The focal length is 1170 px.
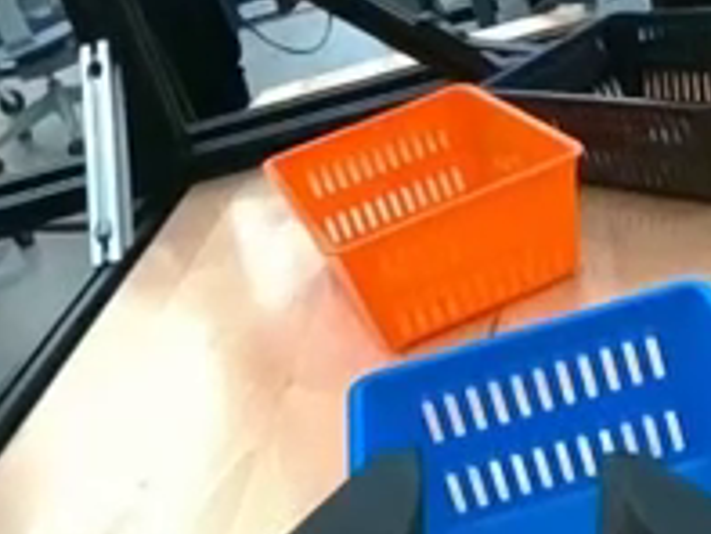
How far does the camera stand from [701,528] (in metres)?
0.086

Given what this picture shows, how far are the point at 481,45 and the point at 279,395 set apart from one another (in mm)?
363

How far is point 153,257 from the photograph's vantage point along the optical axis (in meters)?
0.717

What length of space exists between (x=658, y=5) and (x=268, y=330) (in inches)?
13.05

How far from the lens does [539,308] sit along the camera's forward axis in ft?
1.599

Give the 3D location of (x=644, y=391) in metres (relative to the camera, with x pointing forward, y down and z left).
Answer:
(0.354, 0.038, -0.089)

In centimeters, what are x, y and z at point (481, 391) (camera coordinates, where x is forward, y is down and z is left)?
(35.6, 3.8, -3.9)

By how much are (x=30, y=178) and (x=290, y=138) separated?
0.727ft

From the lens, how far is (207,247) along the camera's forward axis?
0.695 metres

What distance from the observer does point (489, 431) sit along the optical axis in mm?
361

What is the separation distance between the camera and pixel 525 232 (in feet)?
1.591

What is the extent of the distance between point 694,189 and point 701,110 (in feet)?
0.134

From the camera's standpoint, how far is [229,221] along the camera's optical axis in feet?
2.393

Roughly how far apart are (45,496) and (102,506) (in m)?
0.040

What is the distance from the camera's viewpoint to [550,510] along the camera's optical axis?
1.167 ft

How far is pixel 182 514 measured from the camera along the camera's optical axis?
436 mm

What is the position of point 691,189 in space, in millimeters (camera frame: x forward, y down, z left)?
(526, -35, -153)
